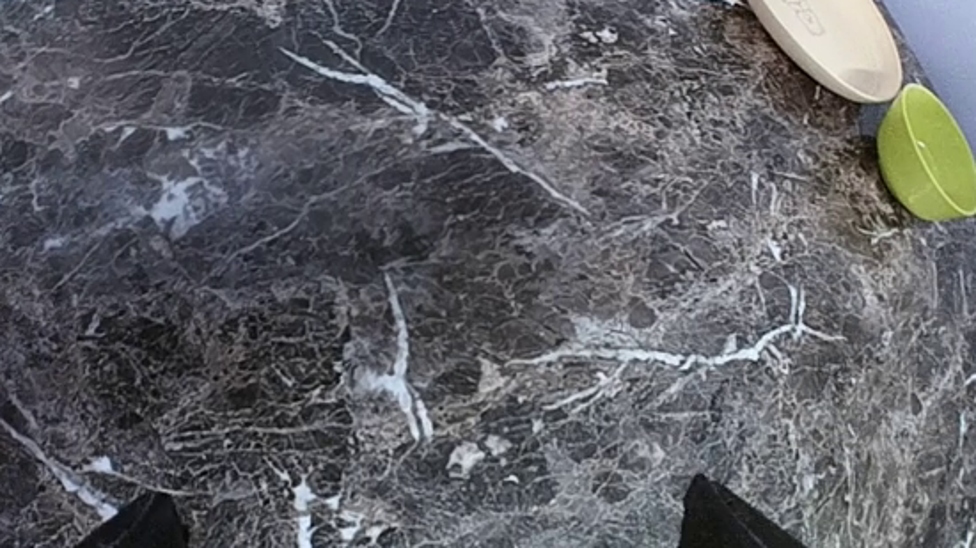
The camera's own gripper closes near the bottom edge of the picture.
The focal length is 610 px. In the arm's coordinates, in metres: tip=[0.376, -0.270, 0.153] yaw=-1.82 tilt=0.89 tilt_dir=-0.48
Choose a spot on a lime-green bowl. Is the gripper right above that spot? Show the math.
Lime-green bowl: at (932, 185)
Going straight down, the gripper lands at: (332, 502)
Offset right in the picture ≈ 0.397 m
Offset up in the picture ≈ 0.161 m
Picture right, in the arm's axes = (cos(yaw), sin(yaw)) = (cos(-1.82), sin(-1.82)) = (-0.247, -0.969)
Picture up, in the arm's axes = (-sin(yaw), cos(yaw)) = (0.969, -0.247)
Move = offset right * picture right + offset up * picture up = 0.397 * (-0.247, -0.969) + 0.161 * (0.969, -0.247) = (0.058, -0.424) m
Target = tip + move = (0.376, -0.270) + (0.058, -0.424) = (0.434, -0.694) m
Length of the move = sqrt(0.058^2 + (-0.424)^2) = 0.428 m
Lined up (within 0.02 m)? 0.428 >= 0.02, so no
